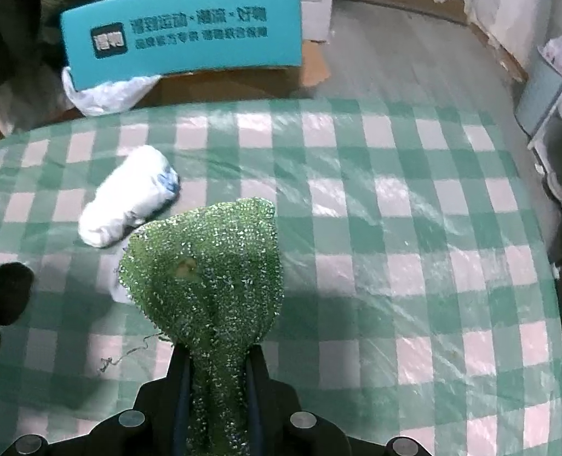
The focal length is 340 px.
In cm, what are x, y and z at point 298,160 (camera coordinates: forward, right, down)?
(30.0, 1.7, -6.1)

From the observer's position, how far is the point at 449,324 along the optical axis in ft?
0.780

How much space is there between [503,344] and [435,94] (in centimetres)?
96.3

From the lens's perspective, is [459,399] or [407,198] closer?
[459,399]

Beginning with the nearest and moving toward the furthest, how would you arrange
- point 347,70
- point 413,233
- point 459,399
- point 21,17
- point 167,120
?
point 459,399 < point 413,233 < point 167,120 < point 21,17 < point 347,70

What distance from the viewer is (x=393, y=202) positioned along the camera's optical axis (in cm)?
28.7

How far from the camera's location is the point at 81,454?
53mm

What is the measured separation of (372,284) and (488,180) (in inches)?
6.68

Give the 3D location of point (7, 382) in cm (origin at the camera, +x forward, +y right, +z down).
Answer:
(18.6, -22.0, 12.3)

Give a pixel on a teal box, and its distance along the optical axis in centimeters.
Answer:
(182,35), 40.4 centimeters

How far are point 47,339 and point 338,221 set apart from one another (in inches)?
10.24

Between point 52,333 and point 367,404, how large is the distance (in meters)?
0.251

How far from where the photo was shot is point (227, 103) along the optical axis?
31.3 cm

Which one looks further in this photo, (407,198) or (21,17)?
(21,17)

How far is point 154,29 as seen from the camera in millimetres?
389

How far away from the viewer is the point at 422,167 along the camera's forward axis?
0.300 meters

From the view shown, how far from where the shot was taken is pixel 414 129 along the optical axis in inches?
12.37

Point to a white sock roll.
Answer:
(130, 205)

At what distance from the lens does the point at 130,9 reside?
361 mm
